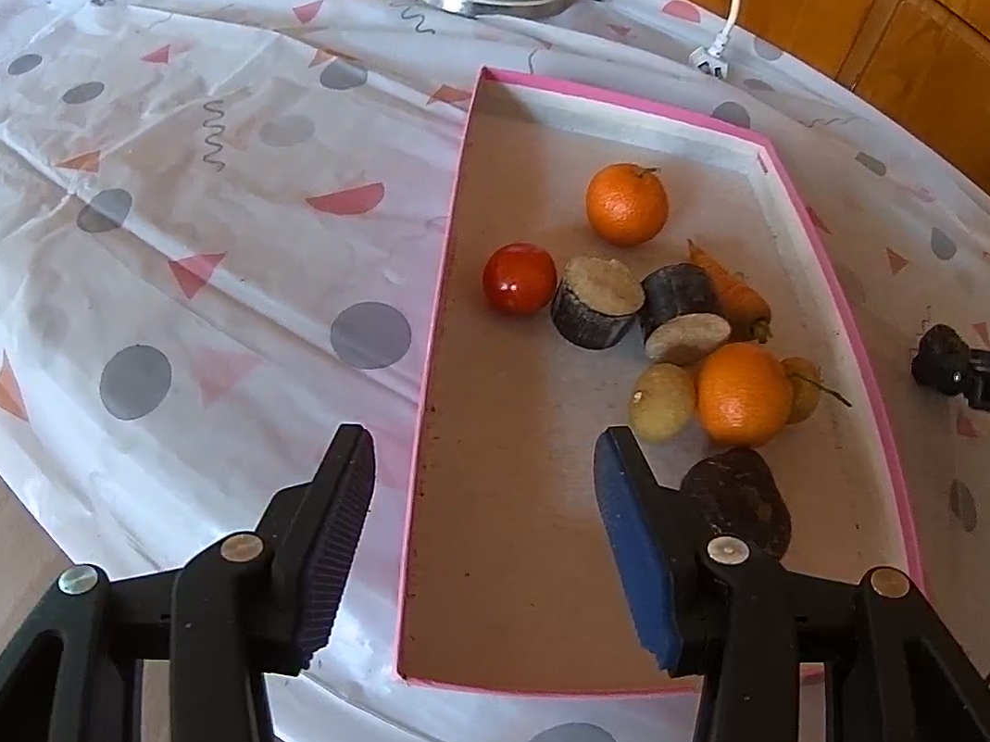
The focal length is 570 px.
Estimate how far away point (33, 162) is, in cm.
24.6
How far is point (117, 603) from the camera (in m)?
0.062
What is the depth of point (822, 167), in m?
0.364
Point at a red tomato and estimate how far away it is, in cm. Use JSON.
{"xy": [520, 276], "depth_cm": 21.7}
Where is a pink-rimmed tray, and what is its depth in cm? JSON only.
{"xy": [509, 585], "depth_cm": 16.1}
